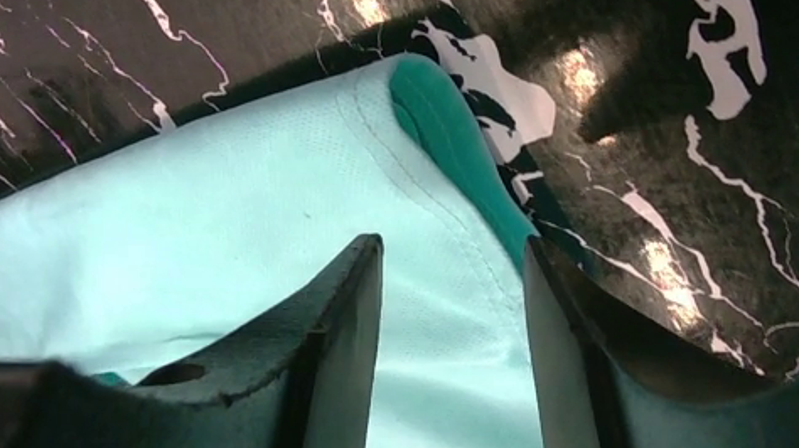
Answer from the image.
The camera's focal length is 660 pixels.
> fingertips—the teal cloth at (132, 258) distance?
Approximately 19.1cm.
